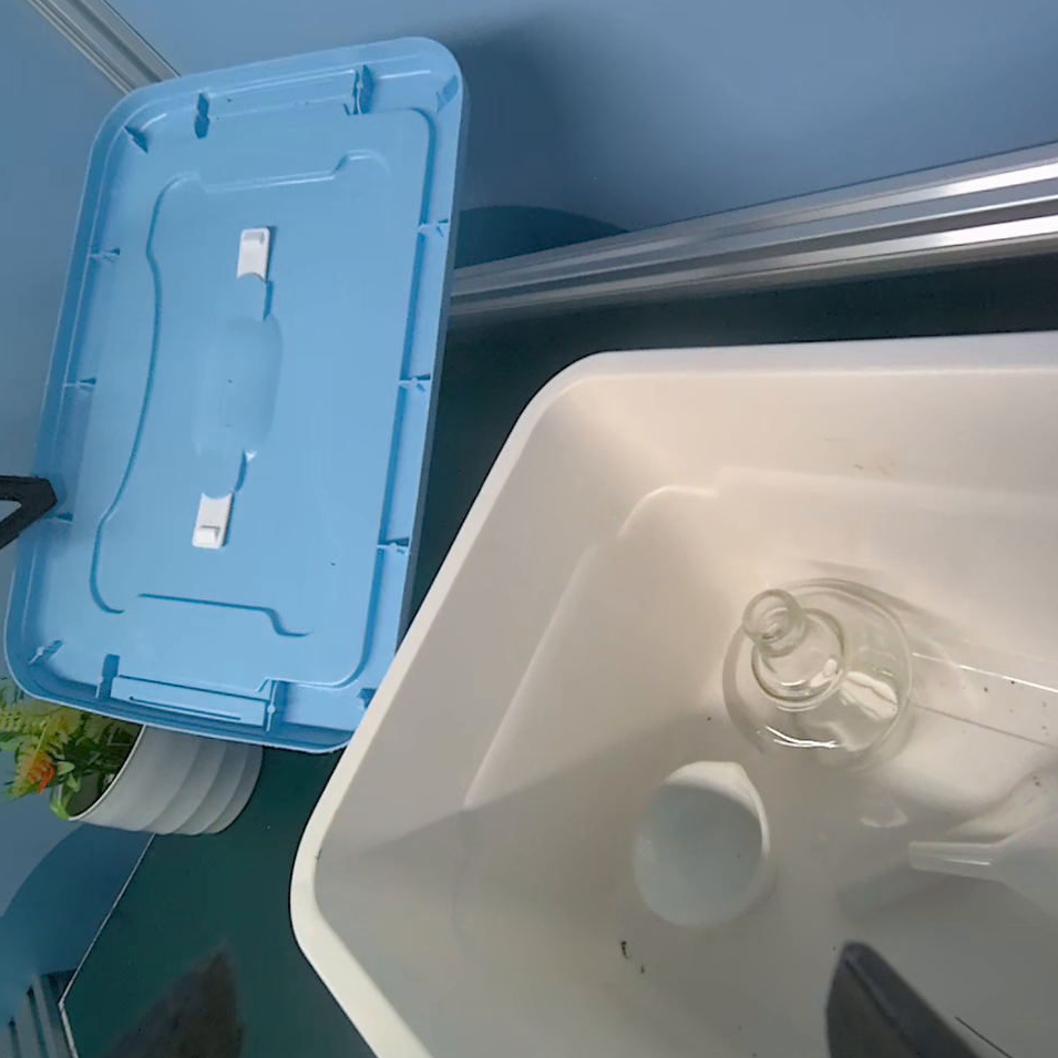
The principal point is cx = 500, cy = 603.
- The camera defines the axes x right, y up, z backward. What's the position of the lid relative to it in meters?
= (-0.148, 0.082, -0.401)
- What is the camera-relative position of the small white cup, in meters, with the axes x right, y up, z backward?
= (0.075, -0.116, -0.295)
